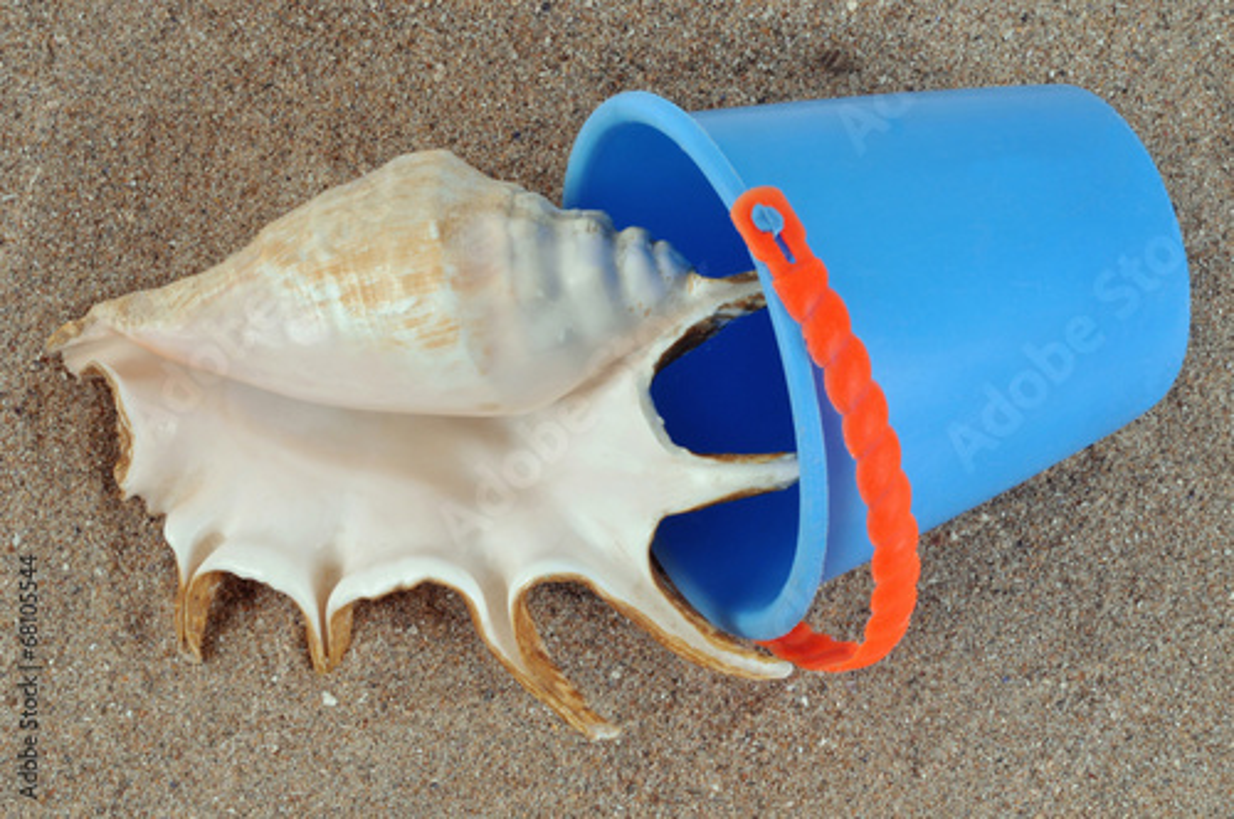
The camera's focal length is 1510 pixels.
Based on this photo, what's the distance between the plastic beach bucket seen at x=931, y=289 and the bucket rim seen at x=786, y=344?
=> 1.9 inches
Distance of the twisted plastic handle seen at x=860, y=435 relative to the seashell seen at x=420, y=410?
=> 5.2 inches
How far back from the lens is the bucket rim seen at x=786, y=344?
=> 14.5 inches
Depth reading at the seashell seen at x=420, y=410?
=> 16.9 inches
